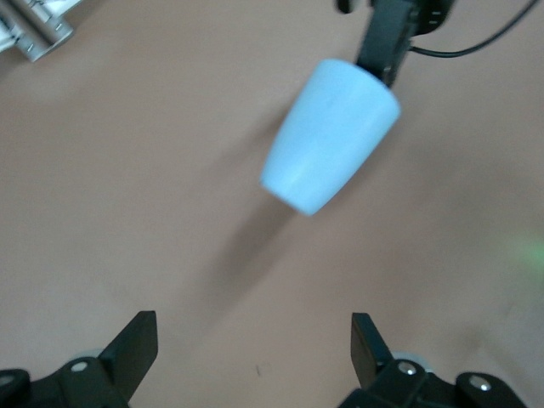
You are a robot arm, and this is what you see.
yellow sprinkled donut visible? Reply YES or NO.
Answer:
NO
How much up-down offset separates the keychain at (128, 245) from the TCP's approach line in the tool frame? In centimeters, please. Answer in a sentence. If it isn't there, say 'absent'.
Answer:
absent
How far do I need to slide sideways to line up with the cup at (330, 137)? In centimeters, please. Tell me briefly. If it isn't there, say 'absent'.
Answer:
Estimate: 6.2 cm to the right.
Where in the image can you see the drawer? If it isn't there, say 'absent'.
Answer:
absent
